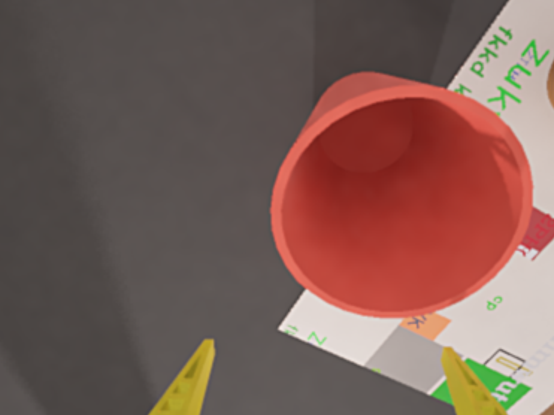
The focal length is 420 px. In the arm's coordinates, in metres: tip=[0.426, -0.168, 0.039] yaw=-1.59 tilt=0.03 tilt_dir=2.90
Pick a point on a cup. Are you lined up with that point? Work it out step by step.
Cup: pixel (400, 197)
Going straight down, the gripper lands at: (323, 207)
Error right in the image ≈ 0.036 m
Error up in the image ≈ 0.026 m
Image right, in the arm's axes = (cos(yaw), sin(yaw)) = (cos(-1.59), sin(-1.59)) = (-0.019, -1.000)
Image up, in the arm's axes = (-sin(yaw), cos(yaw)) = (1.000, -0.019)
Move = error right × image right + error up × image up = 0.036 × (-0.019, -1.000) + 0.026 × (1.000, -0.019) = (0.025, -0.036) m
New position = tip + move = (0.426, -0.168) + (0.025, -0.036) = (0.451, -0.204) m
Distance to move = √(0.025² + (-0.036)²) = 0.044 m
Lined up (within 0.02 m)? 0.044 ≥ 0.02, so no
